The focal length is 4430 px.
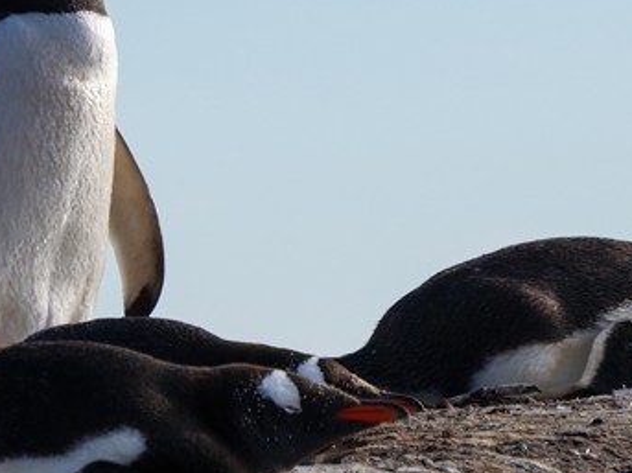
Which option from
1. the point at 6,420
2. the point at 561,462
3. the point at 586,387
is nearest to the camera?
the point at 6,420

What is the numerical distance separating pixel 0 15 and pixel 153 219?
2.56m

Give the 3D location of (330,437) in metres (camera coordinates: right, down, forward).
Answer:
(0.03, 0.40, 8.78)

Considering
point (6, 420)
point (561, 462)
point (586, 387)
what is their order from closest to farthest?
point (6, 420)
point (561, 462)
point (586, 387)

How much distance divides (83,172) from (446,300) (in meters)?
1.49

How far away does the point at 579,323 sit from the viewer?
14735mm

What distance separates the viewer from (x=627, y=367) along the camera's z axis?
587 inches

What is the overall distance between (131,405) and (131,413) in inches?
1.6

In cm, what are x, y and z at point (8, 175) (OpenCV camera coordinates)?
(-105, -21, 1511)

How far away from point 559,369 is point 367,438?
359 centimetres

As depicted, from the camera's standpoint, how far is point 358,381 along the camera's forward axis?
10.9 meters

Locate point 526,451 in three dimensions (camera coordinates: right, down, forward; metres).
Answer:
(0.53, 0.54, 11.14)

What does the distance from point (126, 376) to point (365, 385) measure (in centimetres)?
245

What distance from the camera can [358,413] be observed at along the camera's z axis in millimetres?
8822

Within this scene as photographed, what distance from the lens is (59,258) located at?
15.6 m

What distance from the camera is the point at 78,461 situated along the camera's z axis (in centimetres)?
796

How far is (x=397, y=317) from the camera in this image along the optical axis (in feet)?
48.7

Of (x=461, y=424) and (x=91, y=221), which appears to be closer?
(x=461, y=424)

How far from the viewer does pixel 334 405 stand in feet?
28.7

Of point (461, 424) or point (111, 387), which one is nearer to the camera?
point (111, 387)

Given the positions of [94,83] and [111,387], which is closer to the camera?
[111,387]

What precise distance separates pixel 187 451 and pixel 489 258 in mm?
7350

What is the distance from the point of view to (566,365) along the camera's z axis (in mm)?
14728
